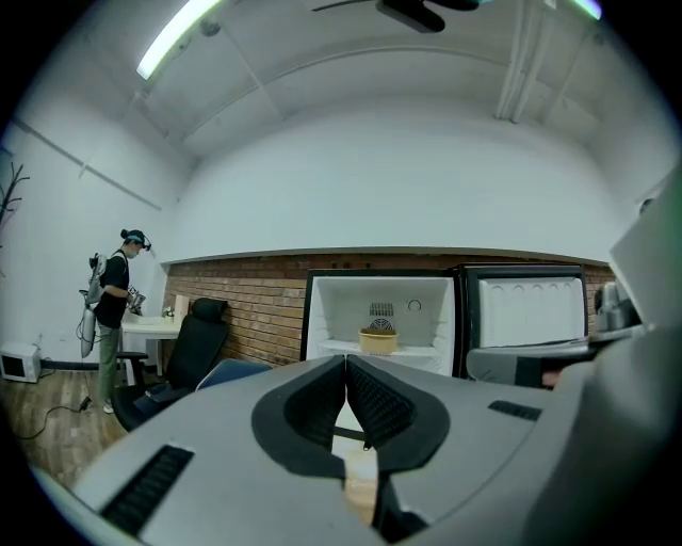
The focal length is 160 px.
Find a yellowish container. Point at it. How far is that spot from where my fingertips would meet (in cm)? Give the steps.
Where the fingertips would meet: at (353, 347), depth: about 11.0 cm
Yellowish container: at (382, 341), depth: about 40.8 cm
Forward = object depth - fingertip depth = 40.8 - 11.0 = 29.8 cm
Right of the fingertips: about 9.8 cm
Down from the fingertips: about 13.0 cm
Straight-line distance = sqrt(forward^2 + right^2 + down^2) = sqrt(29.8^2 + 9.8^2 + 13.0^2) = 34.0 cm
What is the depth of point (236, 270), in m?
1.14
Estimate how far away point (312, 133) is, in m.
1.10
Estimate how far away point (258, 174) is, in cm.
114.7
